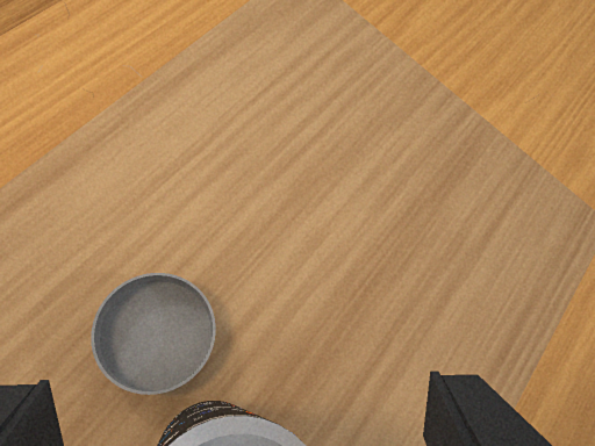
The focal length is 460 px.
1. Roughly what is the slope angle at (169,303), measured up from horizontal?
0°
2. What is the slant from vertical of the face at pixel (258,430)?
47°
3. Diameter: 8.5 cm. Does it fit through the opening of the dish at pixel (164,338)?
no
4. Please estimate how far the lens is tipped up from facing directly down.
23°
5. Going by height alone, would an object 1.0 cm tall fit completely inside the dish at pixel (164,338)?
yes
